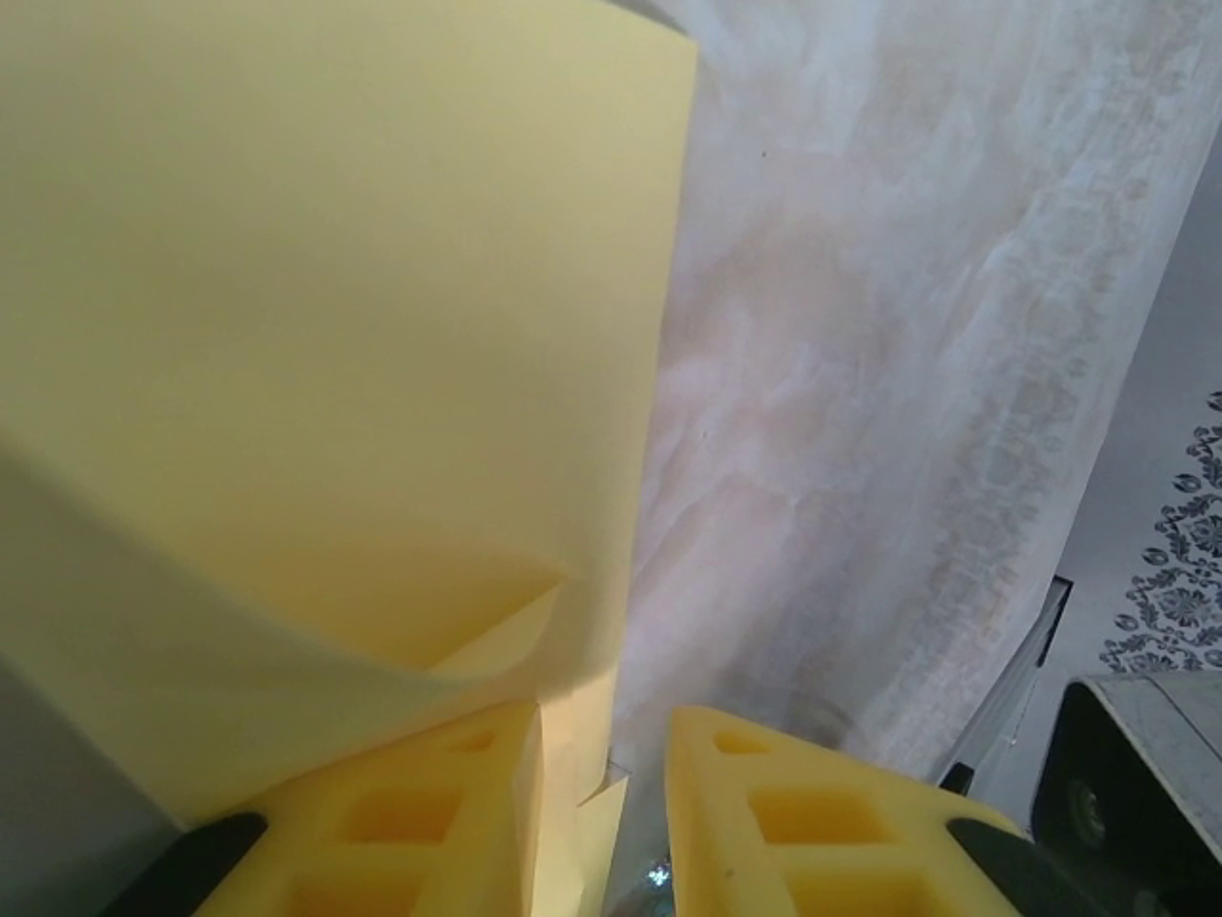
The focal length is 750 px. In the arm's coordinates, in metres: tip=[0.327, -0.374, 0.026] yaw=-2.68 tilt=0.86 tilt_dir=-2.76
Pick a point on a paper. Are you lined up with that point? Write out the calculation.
Paper: pixel (327, 325)
Where the gripper would land if lowered straight down: (557, 706)
Error right in the picture ≈ -0.021 m
Error up in the picture ≈ 0.057 m
Picture right, in the arm's axes = (cos(yaw), sin(yaw)) = (cos(-2.68), sin(-2.68)) = (-0.895, -0.445)
Picture up, in the arm's axes = (-sin(yaw), cos(yaw)) = (0.445, -0.895)
Move = error right × picture right + error up × picture up = -0.021 × (-0.895, -0.445) + 0.057 × (0.445, -0.895) = (0.044, -0.042) m
Goal = tip + move = (0.327, -0.374) + (0.044, -0.042) = (0.371, -0.416) m
Length of the move = √(0.044² + (-0.042)²) = 0.061 m
Lined up (within 0.02 m)? 0.061 ≥ 0.02, so no
